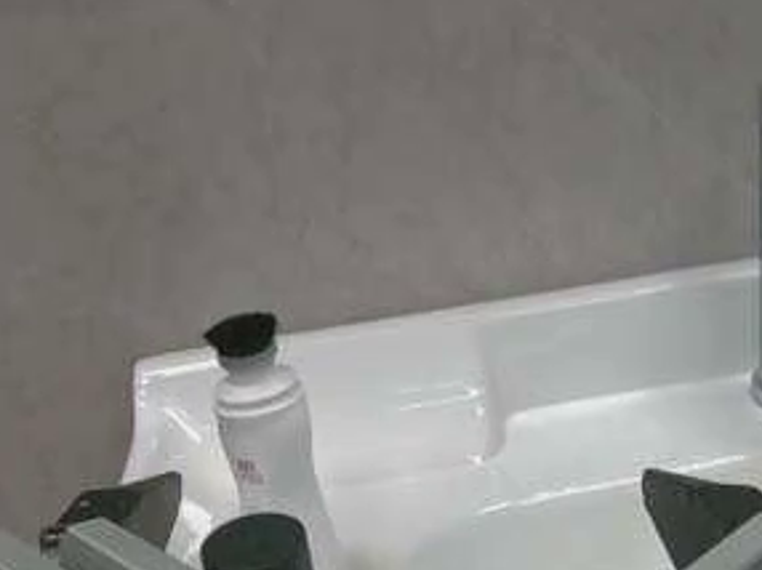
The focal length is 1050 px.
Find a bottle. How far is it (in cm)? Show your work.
Location: (259, 398)
Edge pixels: (227, 459), (310, 441)
Span in pixels = √((310 - 227)² + (459 - 441)²) = 85 px
Physical span ≈ 3.7 cm
Depth = focal length × physical span / span in pixels = 1050 × 3.7 / 85 = 45.7 cm
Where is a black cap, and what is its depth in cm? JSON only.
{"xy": [241, 334], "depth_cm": 45.0}
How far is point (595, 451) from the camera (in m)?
0.61
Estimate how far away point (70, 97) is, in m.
0.62
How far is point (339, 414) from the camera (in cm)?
63.2
